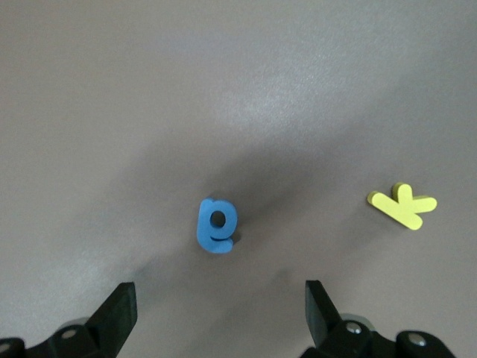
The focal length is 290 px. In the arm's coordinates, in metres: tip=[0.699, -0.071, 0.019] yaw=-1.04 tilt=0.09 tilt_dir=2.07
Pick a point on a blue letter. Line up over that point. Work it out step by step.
Blue letter: pixel (217, 225)
Going straight down, the gripper lands at: (226, 268)
Error right in the picture ≈ -0.005 m
Error up in the picture ≈ 0.029 m
Picture right, in the arm's axes = (cos(yaw), sin(yaw)) = (cos(-1.04), sin(-1.04)) = (0.506, -0.862)
Picture up, in the arm's axes = (-sin(yaw), cos(yaw)) = (0.862, 0.506)
Move = error right * picture right + error up * picture up = -0.005 * (0.506, -0.862) + 0.029 * (0.862, 0.506) = (0.022, 0.019) m
Target = tip + move = (0.699, -0.071) + (0.022, 0.019) = (0.721, -0.052) m
Length of the move = sqrt(0.022^2 + 0.019^2) = 0.029 m
Lined up already (within 0.02 m)? 0.029 >= 0.02, so no
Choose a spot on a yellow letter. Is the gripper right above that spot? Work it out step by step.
Yellow letter: pixel (403, 205)
Going straight down, the gripper lands at: (226, 268)
Error right in the picture ≈ 0.106 m
Error up in the picture ≈ 0.043 m
Picture right, in the arm's axes = (cos(yaw), sin(yaw)) = (cos(-1.04), sin(-1.04)) = (0.506, -0.862)
Picture up, in the arm's axes = (-sin(yaw), cos(yaw)) = (0.862, 0.506)
Move = error right * picture right + error up * picture up = 0.106 * (0.506, -0.862) + 0.043 * (0.862, 0.506) = (0.091, -0.070) m
Target = tip + move = (0.699, -0.071) + (0.091, -0.070) = (0.790, -0.141) m
Length of the move = sqrt(0.091^2 + (-0.070)^2) = 0.115 m
Lined up (within 0.02 m)? 0.115 >= 0.02, so no
